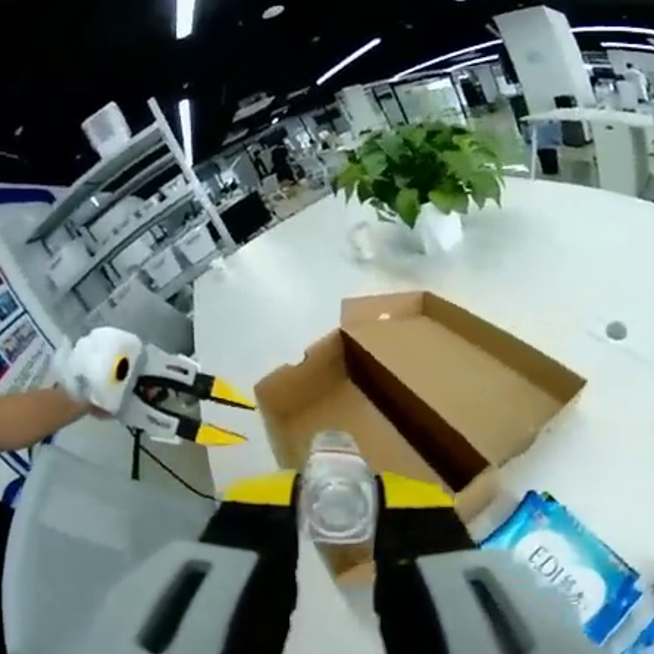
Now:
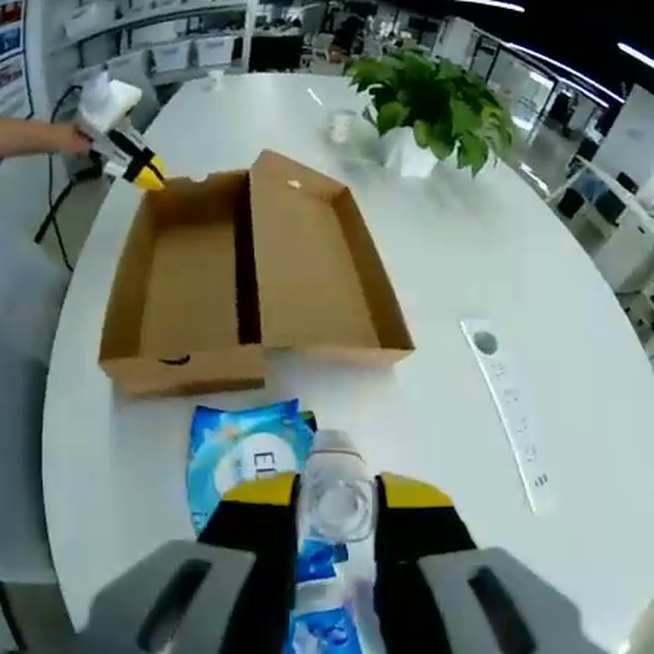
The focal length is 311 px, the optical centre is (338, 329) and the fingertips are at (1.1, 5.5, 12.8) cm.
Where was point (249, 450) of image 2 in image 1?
[525, 556]
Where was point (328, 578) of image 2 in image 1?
[638, 599]
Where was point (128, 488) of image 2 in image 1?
out of view
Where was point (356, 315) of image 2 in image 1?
[523, 390]
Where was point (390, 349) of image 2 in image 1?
[573, 396]
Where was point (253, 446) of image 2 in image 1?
[526, 551]
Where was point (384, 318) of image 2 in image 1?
[544, 375]
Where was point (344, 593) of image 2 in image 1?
out of view
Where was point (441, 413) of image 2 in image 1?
[633, 411]
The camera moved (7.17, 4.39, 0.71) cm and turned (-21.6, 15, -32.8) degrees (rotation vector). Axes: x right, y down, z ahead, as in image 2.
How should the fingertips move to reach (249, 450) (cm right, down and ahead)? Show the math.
Same point in image 1: (525, 556)
Lens distortion: too large to triangulate
Estimated depth: about 24.9 cm
Right of the camera: about -7.8 cm
Down from the camera: about 10.6 cm
Offset = (right, down, depth) - fingertips = (-7.8, 10.6, 24.9) - (1.1, 5.5, 12.8) = (-8.9, 5.1, 12.1) cm
Between the fingers? no
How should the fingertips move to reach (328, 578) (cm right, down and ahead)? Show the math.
Same point in image 1: (638, 599)
Lens distortion: too large to triangulate
Estimated depth: about 19.5 cm
Right of the camera: about -0.8 cm
Down from the camera: about 20.5 cm
Offset = (right, down, depth) - fingertips = (-0.8, 20.5, 19.5) - (1.1, 5.5, 12.8) = (-1.9, 15.0, 6.7) cm
Between the fingers? no
